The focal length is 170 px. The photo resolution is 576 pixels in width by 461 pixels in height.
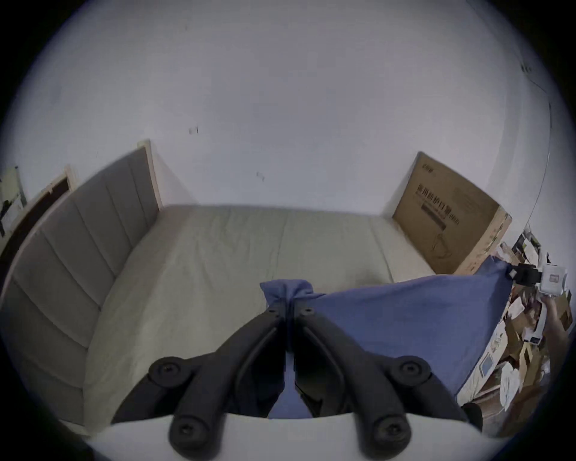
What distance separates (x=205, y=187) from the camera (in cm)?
81.0

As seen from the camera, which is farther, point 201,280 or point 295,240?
point 295,240

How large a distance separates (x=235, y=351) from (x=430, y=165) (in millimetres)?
1160

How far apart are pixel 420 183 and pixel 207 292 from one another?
121.6 centimetres

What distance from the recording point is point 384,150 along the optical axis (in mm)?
780

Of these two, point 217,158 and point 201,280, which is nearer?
point 201,280

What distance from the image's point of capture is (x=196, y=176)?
0.764m

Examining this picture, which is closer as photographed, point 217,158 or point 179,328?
point 179,328

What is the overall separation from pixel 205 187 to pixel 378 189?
3.263 ft

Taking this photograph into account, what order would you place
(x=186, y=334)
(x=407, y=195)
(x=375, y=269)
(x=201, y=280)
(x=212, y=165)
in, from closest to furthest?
(x=186, y=334)
(x=201, y=280)
(x=375, y=269)
(x=212, y=165)
(x=407, y=195)

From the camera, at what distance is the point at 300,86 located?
562 mm

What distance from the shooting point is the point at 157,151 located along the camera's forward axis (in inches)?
25.05

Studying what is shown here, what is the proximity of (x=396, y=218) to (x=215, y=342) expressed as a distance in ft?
4.026

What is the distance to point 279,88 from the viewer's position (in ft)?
1.839

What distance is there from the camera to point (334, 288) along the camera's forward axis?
0.558 m

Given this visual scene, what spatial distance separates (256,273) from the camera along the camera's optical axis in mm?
566

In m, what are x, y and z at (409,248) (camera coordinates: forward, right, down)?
(0.807, 0.684, 0.096)

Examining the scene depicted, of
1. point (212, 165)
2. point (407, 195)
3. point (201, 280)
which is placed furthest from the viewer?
point (407, 195)

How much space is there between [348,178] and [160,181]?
1039 millimetres

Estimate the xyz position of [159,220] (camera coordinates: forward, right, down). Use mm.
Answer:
(702, -650, -53)

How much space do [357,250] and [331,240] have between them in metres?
0.128

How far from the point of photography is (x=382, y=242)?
32.04 inches

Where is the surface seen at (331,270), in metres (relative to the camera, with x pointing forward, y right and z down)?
(0.621, 0.162, 0.149)
